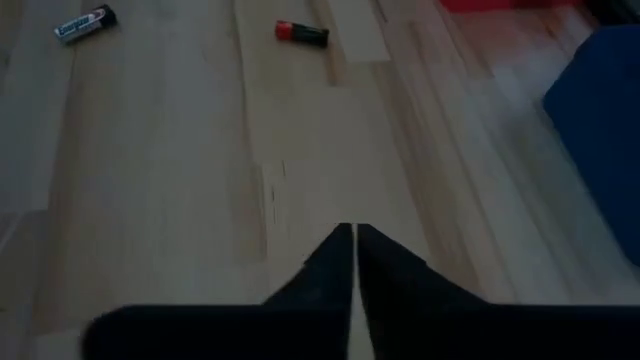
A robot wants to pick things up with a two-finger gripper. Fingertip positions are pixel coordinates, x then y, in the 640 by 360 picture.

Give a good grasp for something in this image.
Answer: [[302, 55], [310, 24]]

